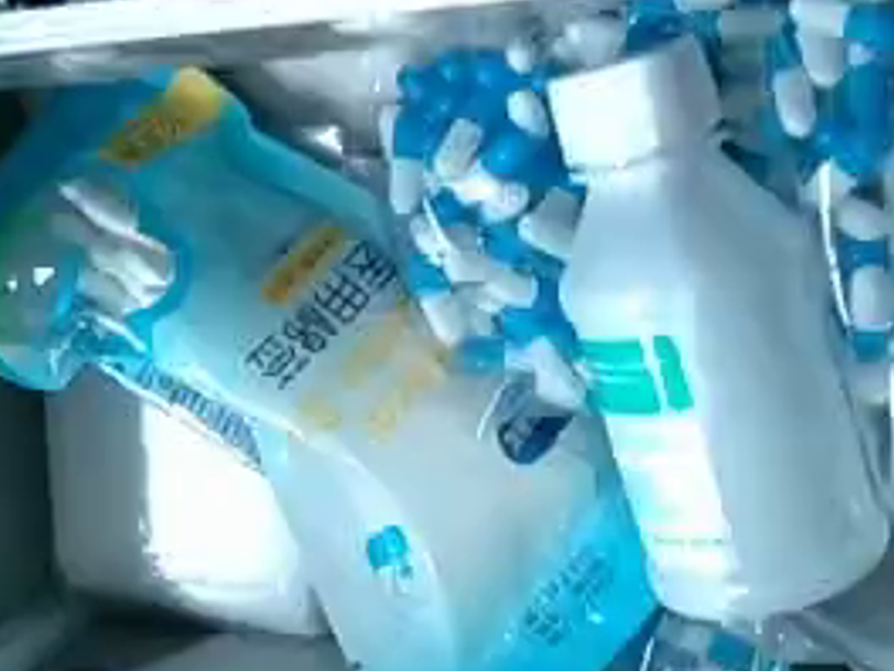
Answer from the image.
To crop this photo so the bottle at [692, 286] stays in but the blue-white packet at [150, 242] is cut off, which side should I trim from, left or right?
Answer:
left
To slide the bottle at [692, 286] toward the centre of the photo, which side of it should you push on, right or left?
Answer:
right
